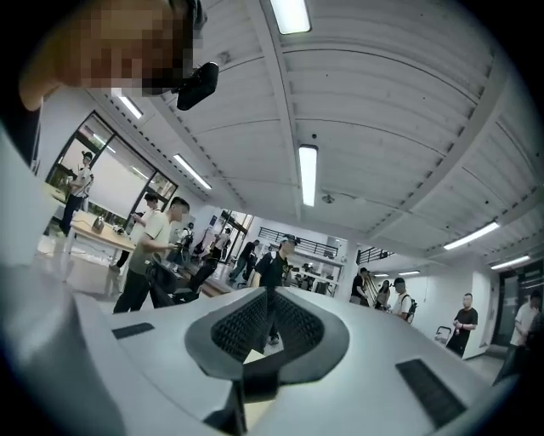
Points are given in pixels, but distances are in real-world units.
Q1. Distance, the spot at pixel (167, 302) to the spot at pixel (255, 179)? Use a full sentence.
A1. Measured point to point, the spot at pixel (167, 302) and the spot at pixel (255, 179) are 2.70 meters apart.

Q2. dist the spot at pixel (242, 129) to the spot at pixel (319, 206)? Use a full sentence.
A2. The estimated distance from the spot at pixel (319, 206) to the spot at pixel (242, 129) is 2.23 meters.

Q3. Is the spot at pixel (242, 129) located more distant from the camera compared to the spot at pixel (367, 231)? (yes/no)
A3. no

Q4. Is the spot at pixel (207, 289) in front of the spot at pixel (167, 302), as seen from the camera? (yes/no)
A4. no

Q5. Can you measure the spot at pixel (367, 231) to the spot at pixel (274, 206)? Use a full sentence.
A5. A string stretched from the spot at pixel (367, 231) to the spot at pixel (274, 206) would measure 2.69 meters.

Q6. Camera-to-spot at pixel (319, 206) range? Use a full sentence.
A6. The distance between the lens and the spot at pixel (319, 206) is 2.88 meters.

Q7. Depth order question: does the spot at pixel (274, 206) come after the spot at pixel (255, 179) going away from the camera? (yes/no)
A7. yes

